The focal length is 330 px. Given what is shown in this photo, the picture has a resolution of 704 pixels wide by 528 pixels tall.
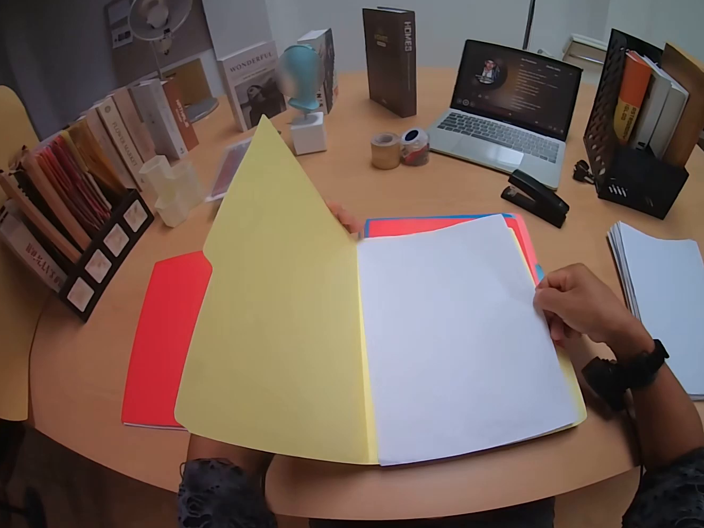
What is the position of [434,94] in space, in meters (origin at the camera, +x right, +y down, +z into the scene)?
(0.196, -0.435, 0.731)

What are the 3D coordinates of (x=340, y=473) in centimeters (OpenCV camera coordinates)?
(-1.8, 21.4, 28.5)

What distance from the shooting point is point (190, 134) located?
78.5 centimetres

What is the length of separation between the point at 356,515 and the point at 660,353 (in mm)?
377

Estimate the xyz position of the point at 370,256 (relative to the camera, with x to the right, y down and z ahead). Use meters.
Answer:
(0.024, -0.010, 0.435)

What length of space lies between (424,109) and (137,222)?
2.375ft

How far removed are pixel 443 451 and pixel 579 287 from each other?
8.59 inches

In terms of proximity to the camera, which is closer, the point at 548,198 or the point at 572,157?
the point at 548,198

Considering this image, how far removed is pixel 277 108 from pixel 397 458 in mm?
877

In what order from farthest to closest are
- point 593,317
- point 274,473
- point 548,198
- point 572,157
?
point 572,157 → point 548,198 → point 274,473 → point 593,317

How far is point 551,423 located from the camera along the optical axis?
0.842ft

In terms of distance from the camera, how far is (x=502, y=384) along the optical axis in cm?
29.3

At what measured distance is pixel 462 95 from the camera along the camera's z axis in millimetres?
711

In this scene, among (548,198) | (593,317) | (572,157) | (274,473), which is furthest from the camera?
(572,157)

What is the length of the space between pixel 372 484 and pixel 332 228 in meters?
0.301

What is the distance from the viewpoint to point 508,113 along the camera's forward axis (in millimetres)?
667

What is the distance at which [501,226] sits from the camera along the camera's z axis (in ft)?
1.368

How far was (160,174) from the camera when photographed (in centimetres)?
54.4

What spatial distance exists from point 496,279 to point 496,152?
1239mm

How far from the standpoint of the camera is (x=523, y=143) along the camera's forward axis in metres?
0.613

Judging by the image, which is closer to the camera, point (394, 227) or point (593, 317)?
point (593, 317)

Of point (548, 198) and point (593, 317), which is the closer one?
point (593, 317)

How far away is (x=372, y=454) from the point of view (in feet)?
0.907
